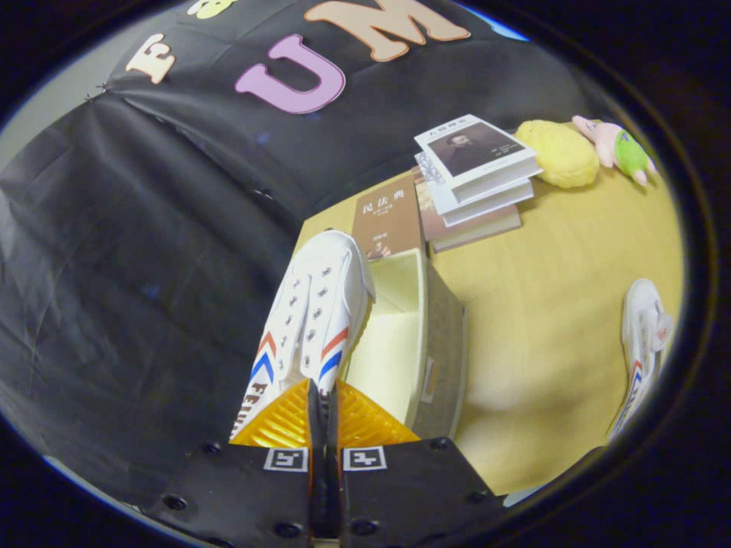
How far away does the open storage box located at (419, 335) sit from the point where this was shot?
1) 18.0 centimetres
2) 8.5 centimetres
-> 1) 18.0 centimetres
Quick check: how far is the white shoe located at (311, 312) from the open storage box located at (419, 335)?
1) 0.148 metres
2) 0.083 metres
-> 2) 0.083 metres
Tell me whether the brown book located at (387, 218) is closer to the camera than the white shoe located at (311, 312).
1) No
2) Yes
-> 1) No
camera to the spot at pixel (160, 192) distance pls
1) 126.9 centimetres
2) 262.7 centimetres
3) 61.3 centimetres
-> 3) 61.3 centimetres
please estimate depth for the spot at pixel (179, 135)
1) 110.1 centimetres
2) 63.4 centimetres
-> 2) 63.4 centimetres
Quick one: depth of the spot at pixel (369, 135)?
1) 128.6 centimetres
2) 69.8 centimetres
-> 2) 69.8 centimetres
